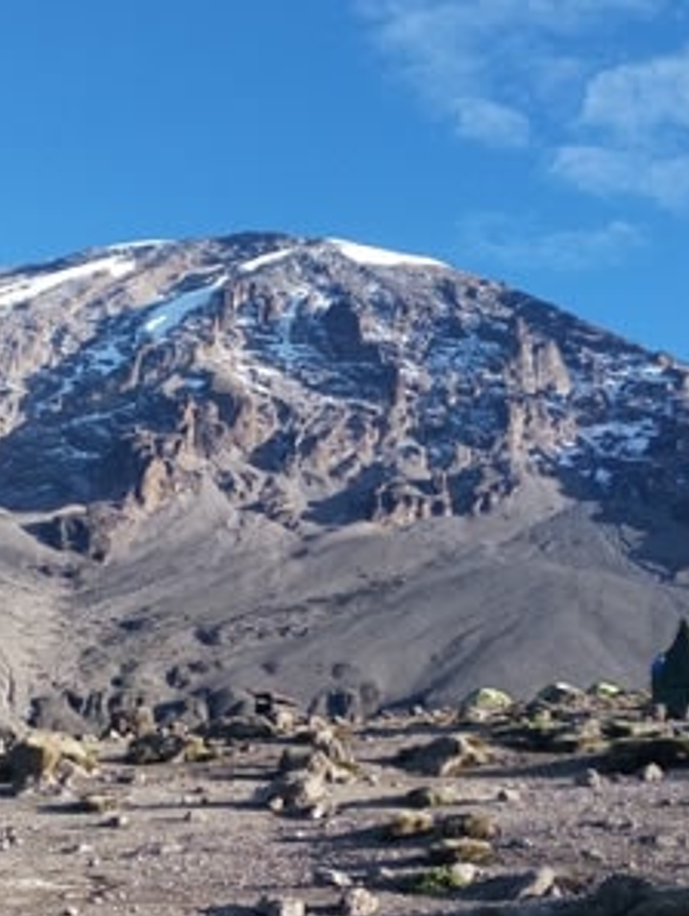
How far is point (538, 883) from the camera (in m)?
10.859
